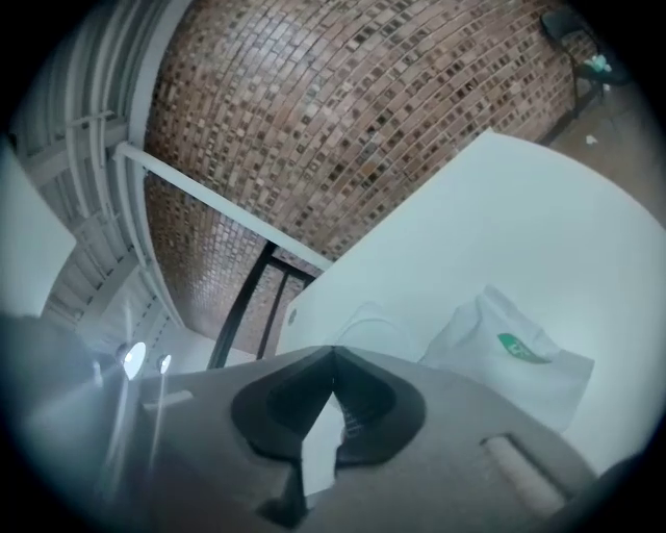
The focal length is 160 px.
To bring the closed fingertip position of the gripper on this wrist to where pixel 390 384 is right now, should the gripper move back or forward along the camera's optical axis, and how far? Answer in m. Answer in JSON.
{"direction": "back", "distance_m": 0.046}

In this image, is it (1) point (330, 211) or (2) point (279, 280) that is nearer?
(1) point (330, 211)

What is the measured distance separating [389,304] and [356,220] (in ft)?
3.000

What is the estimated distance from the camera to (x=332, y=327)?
1.097ft

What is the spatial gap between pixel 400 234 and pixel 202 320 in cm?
429.0

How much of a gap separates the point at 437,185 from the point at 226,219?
1381 millimetres

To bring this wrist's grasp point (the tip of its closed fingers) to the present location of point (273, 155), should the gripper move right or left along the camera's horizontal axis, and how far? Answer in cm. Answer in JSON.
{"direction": "left", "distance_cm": 35.3}

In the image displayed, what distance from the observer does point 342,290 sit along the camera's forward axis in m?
0.372

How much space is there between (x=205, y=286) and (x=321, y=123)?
2340 millimetres

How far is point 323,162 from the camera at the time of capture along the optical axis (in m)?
0.808

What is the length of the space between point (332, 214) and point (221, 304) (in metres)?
2.316

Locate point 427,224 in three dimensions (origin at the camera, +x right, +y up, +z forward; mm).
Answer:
(159, 75, 244)

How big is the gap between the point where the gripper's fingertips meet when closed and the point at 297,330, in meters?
0.400

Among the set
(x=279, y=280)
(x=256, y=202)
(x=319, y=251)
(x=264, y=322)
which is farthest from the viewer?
(x=264, y=322)

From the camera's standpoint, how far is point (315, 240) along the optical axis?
1216mm

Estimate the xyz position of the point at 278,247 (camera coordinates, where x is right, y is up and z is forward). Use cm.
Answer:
(-47.1, 17.4, 127.8)

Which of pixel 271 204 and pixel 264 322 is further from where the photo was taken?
pixel 264 322

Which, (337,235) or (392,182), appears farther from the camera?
(337,235)

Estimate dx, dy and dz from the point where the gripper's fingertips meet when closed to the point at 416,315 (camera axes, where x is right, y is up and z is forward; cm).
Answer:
(11.5, -1.0, 8.4)

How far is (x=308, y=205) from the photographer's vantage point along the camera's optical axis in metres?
1.006

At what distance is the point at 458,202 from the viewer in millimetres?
202

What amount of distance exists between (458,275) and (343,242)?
1.067m

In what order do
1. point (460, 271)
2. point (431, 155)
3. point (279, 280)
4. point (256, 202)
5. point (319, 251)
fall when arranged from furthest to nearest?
point (279, 280)
point (319, 251)
point (256, 202)
point (431, 155)
point (460, 271)

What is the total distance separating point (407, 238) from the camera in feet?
0.888

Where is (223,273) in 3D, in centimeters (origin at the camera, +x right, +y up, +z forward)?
(-127.2, -6.0, 159.1)

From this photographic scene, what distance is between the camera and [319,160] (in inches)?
31.55

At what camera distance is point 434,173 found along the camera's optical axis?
2.557 ft
